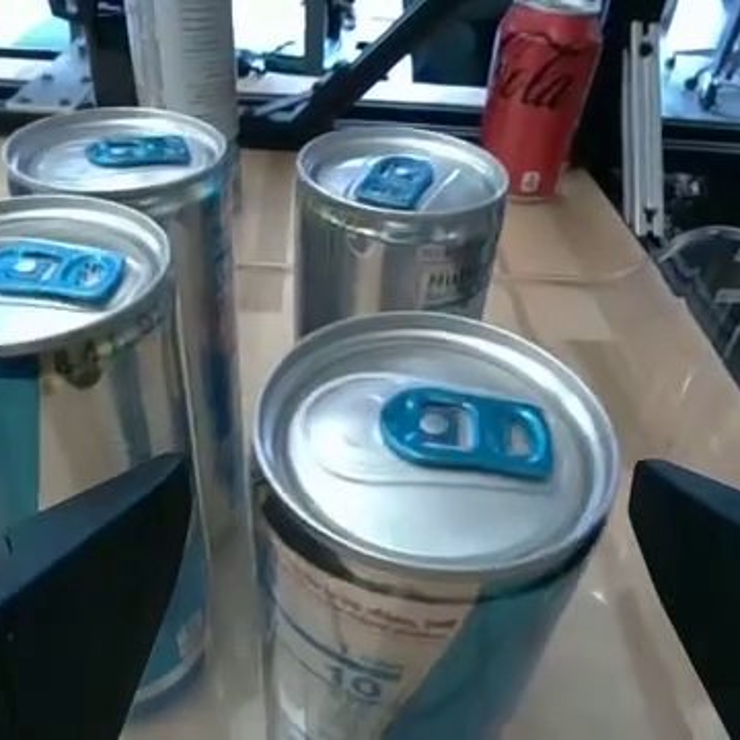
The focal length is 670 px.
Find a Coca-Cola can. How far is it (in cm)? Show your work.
Position in the image: (541, 93)
Opposite edges: (488, 85), (585, 104)
Apparent span = sqrt((585 - 488)**2 + (104 - 85)**2) = 99 px
Physical span ~ 6.5 cm
Distance from the camera = focal length * physical span / apparent span = 670 * 6.5 / 99 = 44.0 cm
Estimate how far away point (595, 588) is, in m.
0.237
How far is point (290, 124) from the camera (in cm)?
50.3
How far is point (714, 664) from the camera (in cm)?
8.6
